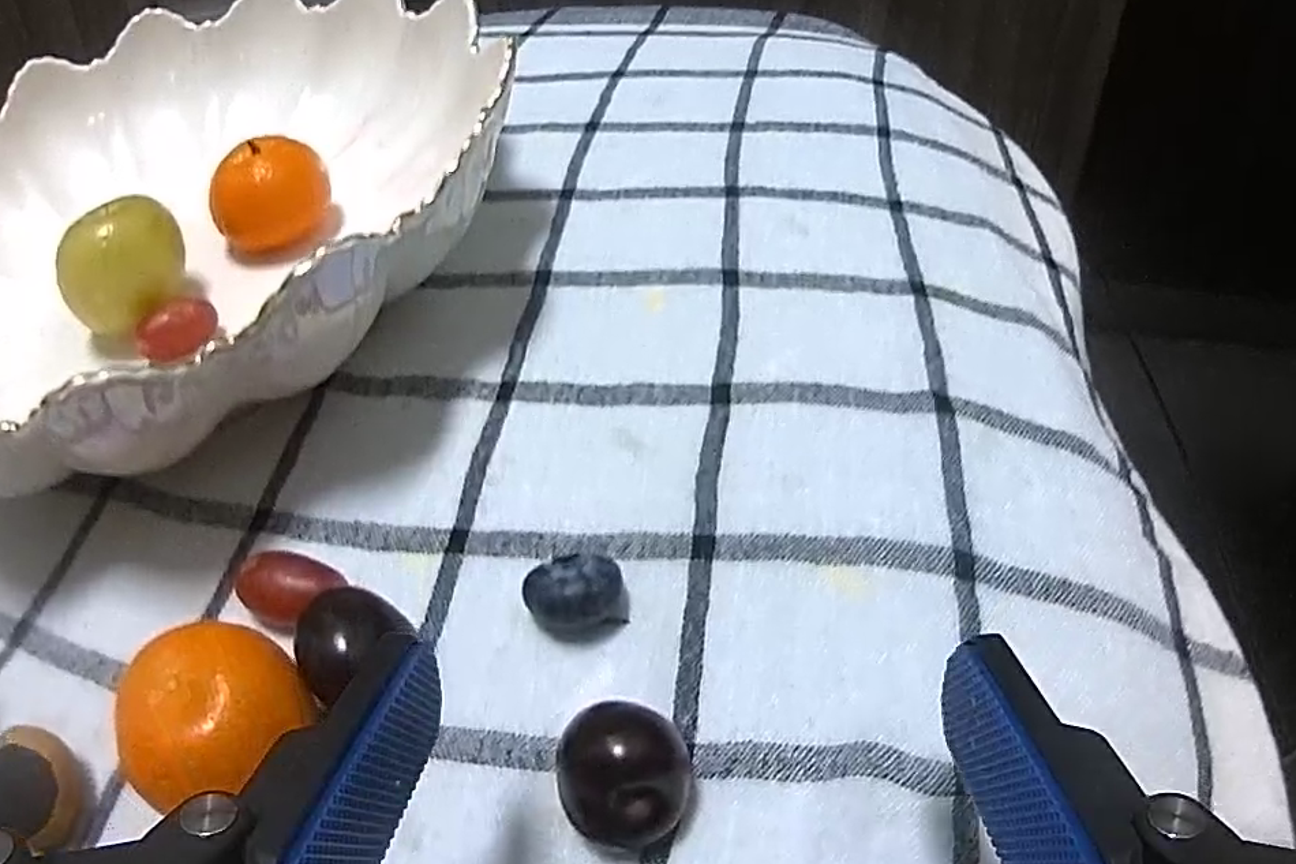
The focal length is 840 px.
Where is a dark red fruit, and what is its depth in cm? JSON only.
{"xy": [273, 584], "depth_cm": 17.2}
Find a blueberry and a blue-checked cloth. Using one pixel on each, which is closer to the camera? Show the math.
Blueberry: at (577, 591), depth ≈ 17.2 cm
Blue-checked cloth: at (750, 332), depth ≈ 24.9 cm
Depths: 17.2 < 24.9
Answer: blueberry
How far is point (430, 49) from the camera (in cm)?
29.8
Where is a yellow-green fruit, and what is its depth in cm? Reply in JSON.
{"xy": [122, 258], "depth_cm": 21.6}
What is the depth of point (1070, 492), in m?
0.200
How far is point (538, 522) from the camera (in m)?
0.202
